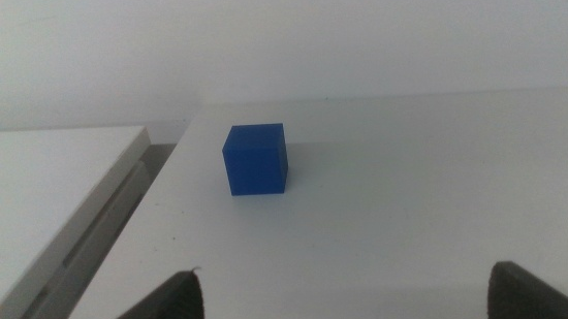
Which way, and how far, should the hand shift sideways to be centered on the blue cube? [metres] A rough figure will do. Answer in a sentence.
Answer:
It's 0.07 m to the left.
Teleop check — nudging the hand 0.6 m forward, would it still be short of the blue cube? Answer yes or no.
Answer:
no
